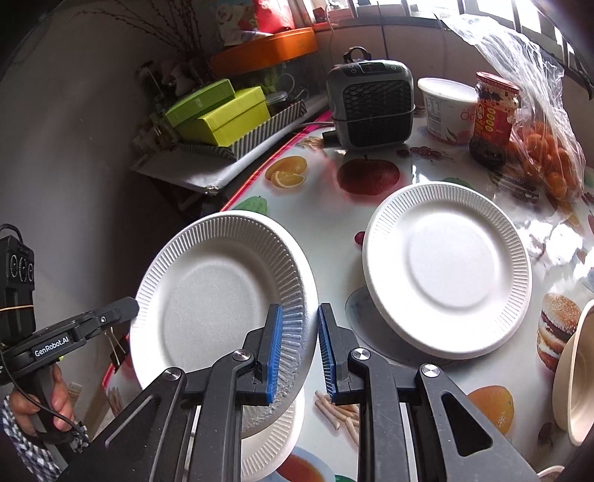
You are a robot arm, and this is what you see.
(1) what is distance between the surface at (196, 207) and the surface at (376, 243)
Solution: 81.6 centimeters
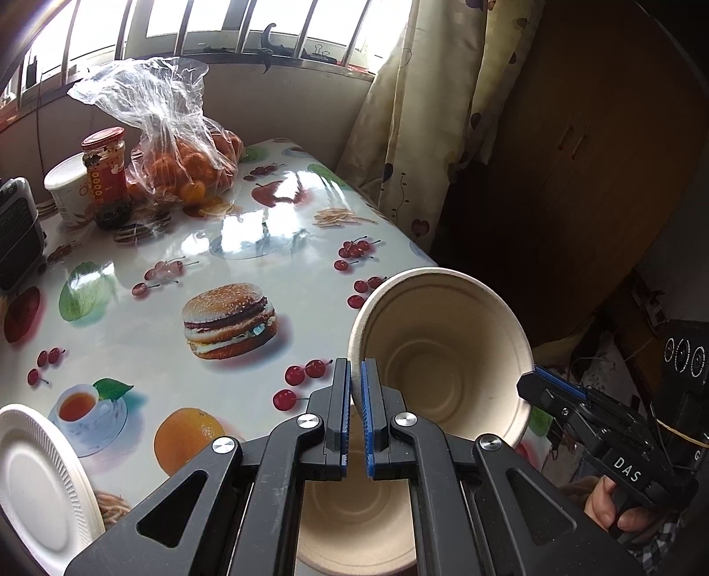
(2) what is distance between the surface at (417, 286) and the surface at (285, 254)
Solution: 20.5 centimeters
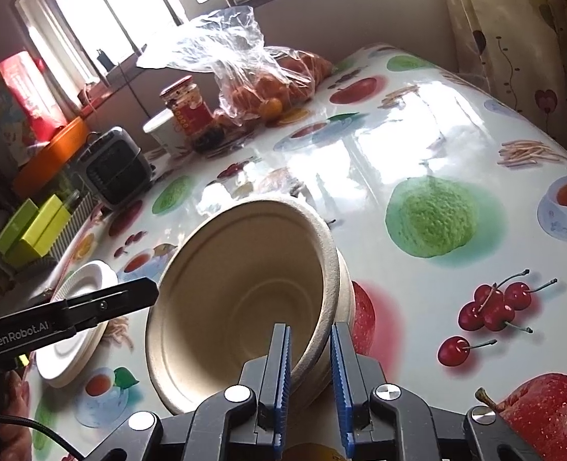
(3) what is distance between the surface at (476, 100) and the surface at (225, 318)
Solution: 34.4 centimeters
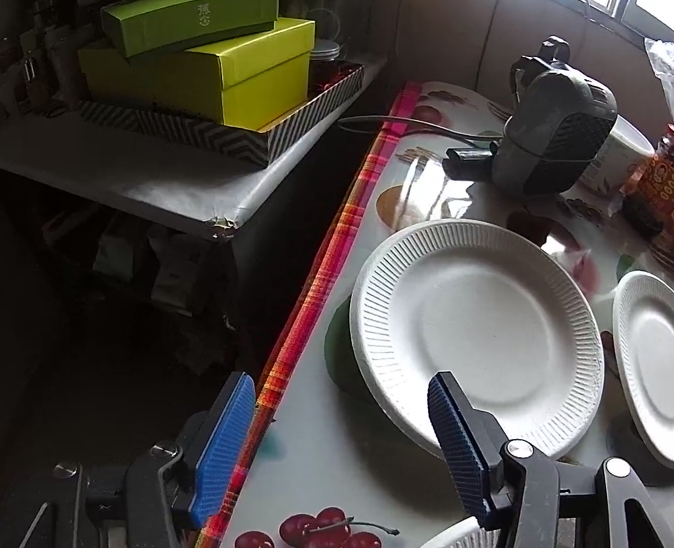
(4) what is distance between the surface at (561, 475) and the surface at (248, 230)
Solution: 32.4 centimeters
